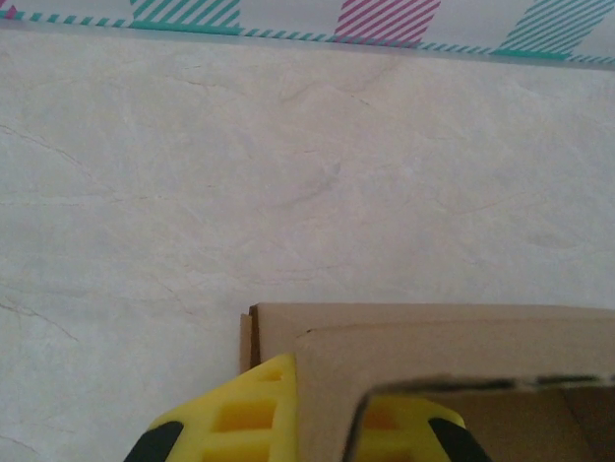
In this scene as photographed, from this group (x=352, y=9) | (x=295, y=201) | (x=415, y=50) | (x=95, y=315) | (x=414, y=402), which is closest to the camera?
(x=414, y=402)

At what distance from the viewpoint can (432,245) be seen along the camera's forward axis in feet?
0.913

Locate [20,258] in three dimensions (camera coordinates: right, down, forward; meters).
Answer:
(-0.169, 0.016, 0.222)

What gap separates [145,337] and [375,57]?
11.52 inches

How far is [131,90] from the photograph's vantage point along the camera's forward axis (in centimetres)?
28.2

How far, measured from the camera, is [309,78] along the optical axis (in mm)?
319

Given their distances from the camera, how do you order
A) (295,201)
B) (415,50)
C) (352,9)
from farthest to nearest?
(415,50) → (352,9) → (295,201)

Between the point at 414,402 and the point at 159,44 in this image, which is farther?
the point at 159,44

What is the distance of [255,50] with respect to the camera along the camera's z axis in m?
0.320

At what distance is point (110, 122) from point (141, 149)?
31 millimetres

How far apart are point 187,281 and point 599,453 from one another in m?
0.248

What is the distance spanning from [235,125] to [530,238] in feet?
0.790

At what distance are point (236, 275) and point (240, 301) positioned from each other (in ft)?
0.056

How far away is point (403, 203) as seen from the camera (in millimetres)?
288

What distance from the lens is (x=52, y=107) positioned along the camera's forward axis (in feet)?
0.868

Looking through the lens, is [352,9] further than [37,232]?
Yes

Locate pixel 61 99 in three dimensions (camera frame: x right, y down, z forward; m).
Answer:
(-0.174, -0.093, 0.268)

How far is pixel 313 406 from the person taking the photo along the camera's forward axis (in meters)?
0.067

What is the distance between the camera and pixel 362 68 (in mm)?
336

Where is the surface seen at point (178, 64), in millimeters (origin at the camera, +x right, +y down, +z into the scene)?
(-101, -130, 300)

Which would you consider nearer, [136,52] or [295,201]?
[295,201]

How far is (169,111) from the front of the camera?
281mm

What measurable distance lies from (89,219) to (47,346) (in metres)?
0.078
